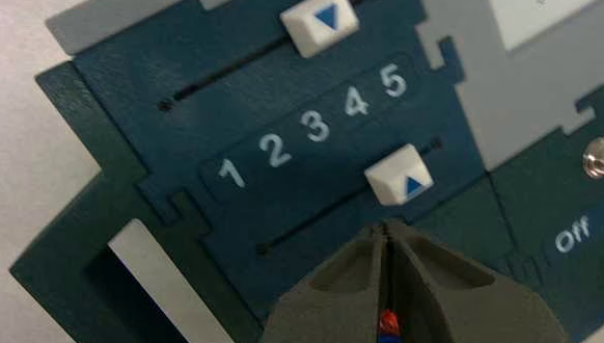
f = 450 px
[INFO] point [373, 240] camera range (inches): 4.6
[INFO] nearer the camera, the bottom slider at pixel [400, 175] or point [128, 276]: bottom slider at pixel [400, 175]
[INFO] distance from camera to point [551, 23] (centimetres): 15.4
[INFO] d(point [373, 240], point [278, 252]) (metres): 0.048
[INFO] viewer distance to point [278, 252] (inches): 6.1
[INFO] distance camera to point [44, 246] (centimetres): 13.8
